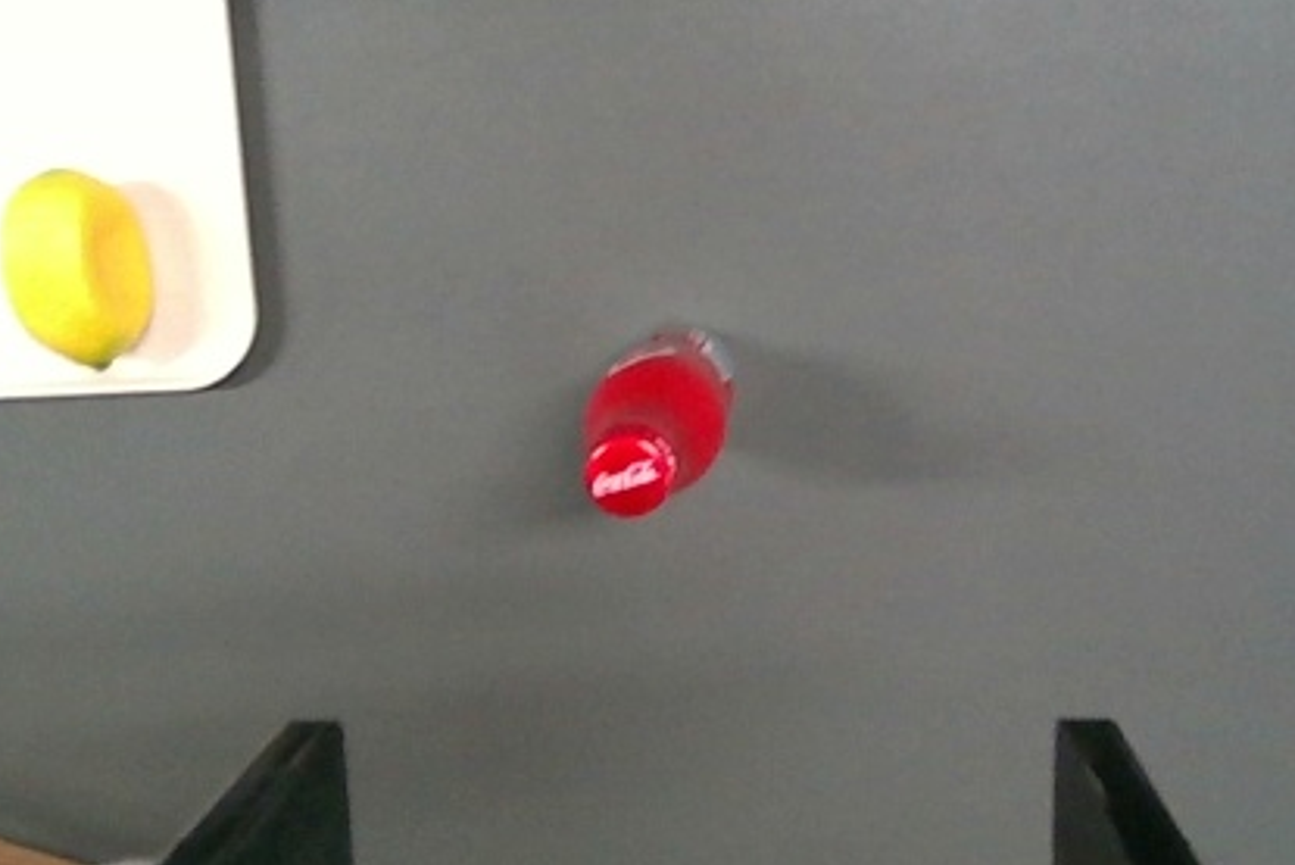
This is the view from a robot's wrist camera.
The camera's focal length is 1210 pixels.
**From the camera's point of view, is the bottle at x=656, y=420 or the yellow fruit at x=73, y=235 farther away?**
The yellow fruit

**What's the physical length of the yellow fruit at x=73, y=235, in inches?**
Approx. 3.1in

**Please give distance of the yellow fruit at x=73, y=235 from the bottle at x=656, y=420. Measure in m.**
Approx. 0.267m

